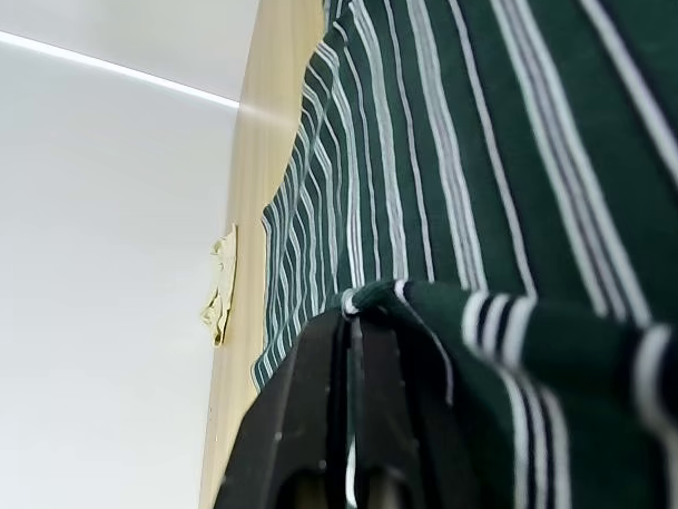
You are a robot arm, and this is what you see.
Say how much deeper the spot at (341, 72) sits than the spot at (539, 54). Answer in cm.
=> 9.6 cm
Say how much deeper the spot at (527, 30) sits than the spot at (541, 212). Answer in cm.
=> 2.1 cm
Find the distance between the spot at (611, 160) and the camera. Answer in cm.
=> 7.6 cm
What's the distance from my viewpoint to the spot at (463, 276)? Answer in cm.
=> 9.0 cm
What distance separates the spot at (615, 5) from the camera? Answer in cm.
=> 8.0 cm
